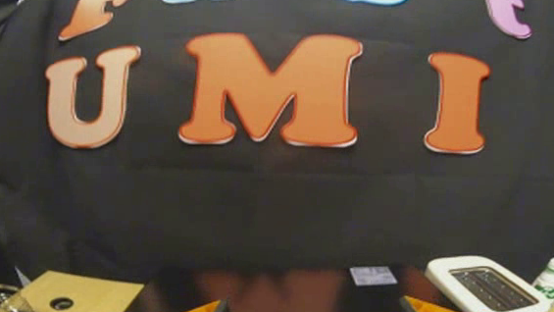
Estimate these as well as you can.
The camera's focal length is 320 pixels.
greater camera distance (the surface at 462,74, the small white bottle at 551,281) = surface at 462,74
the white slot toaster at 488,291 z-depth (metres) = 0.356
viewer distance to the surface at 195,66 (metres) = 0.624
